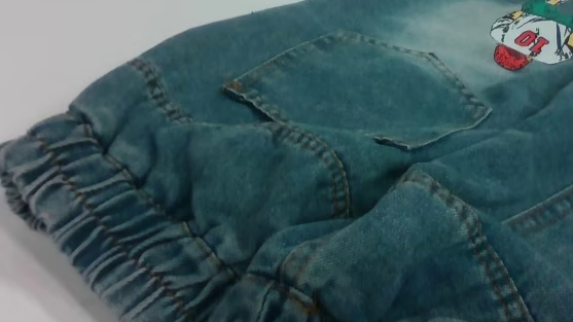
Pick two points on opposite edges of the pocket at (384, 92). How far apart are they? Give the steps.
Actual size ~ 13.5 cm
Edge pixels: (262, 64), (486, 116)
Size in pixels = sqrt((486 - 262)**2 + (116 - 64)**2) = 230 px
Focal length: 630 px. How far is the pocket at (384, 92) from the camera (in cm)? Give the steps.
Distance = focal length * actual size / size in pixels = 630 * 13.5 / 230 = 37.0 cm
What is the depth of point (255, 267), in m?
0.25
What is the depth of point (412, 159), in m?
0.32
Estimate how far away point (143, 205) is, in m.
0.28
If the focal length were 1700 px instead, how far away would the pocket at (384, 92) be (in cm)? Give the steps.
Distance = focal length * actual size / size in pixels = 1700 * 13.5 / 230 = 99.8 cm
